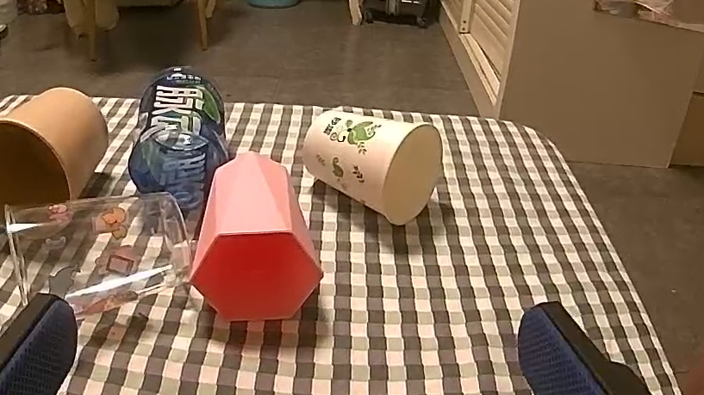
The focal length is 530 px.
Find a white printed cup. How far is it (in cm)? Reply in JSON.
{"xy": [378, 162], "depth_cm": 33.8}
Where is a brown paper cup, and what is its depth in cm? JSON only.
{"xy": [43, 134], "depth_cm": 30.8}
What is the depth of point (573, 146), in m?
1.39
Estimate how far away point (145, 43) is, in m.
2.19
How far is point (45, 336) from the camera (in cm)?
9.0
